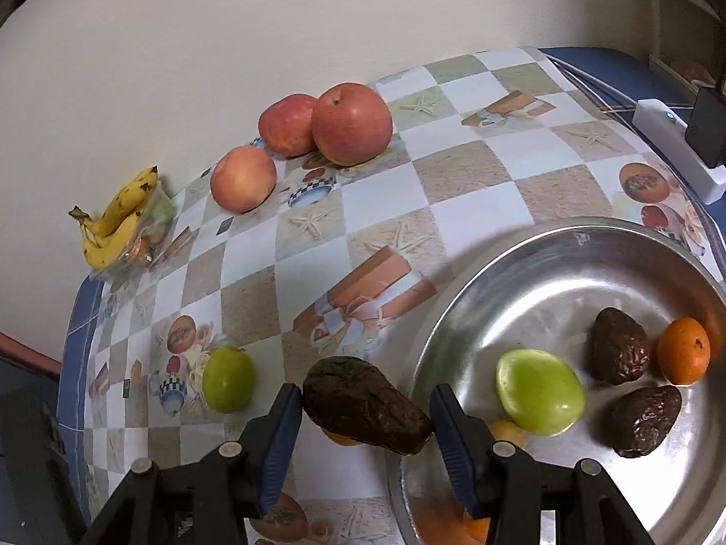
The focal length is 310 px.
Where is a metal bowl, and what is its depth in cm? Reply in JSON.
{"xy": [539, 289], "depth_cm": 16.3}
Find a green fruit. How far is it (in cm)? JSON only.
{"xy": [541, 393], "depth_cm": 12.2}
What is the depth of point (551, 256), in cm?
15.3
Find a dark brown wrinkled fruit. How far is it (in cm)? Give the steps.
Position in the image: (349, 398)
Endpoints: (356, 440), (379, 370)
Apparent span = √((379 - 356)² + (440 - 370)²) = 74 px
True span ≈ 2.9 cm
Depth = focal length × true span / apparent span = 310 × 2.9 / 74 = 12.1 cm
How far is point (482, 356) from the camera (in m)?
0.168
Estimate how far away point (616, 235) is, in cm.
13.2
